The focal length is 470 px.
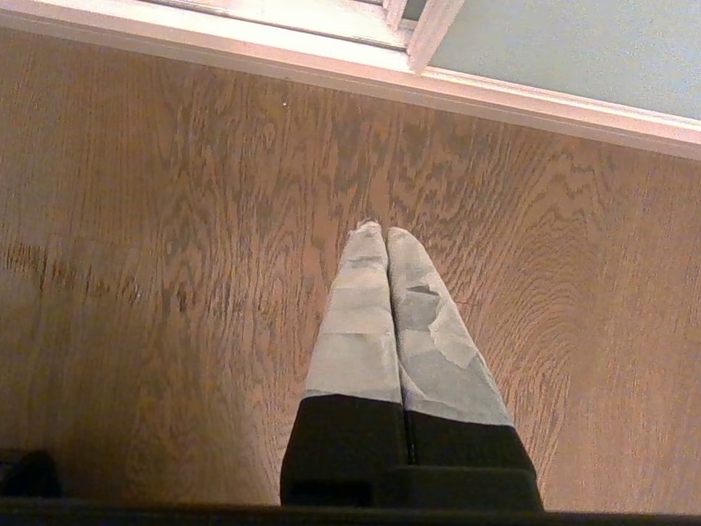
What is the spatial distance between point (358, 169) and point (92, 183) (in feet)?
1.051

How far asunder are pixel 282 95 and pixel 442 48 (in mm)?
212

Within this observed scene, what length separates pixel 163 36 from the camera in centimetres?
48.9

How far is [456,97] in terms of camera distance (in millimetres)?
545

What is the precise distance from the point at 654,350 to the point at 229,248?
0.563 m

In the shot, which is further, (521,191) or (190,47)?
(521,191)

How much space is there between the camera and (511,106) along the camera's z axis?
0.514 meters

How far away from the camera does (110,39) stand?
1.741 ft

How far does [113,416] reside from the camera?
577 millimetres

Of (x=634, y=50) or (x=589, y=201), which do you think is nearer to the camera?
(x=634, y=50)

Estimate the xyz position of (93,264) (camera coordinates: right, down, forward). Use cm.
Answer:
(-31.2, 0.2, 56.3)

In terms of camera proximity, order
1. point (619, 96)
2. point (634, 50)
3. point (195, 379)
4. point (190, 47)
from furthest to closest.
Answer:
point (195, 379)
point (190, 47)
point (619, 96)
point (634, 50)

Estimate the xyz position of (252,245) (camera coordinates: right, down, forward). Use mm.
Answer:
(-120, -22, 574)

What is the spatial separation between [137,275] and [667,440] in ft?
2.357

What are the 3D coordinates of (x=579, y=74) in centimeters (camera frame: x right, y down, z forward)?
(21.3, -17.5, 43.9)

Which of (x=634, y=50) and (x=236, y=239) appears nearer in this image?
(x=634, y=50)

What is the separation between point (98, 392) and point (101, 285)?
0.441 ft

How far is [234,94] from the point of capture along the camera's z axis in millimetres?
559

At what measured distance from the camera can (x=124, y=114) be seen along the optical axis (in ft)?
1.813

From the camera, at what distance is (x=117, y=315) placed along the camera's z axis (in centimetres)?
56.9

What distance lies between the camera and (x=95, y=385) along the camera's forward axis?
0.573 metres

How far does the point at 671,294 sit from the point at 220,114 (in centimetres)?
61.5

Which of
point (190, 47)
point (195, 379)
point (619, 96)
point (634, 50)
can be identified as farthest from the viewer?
point (195, 379)
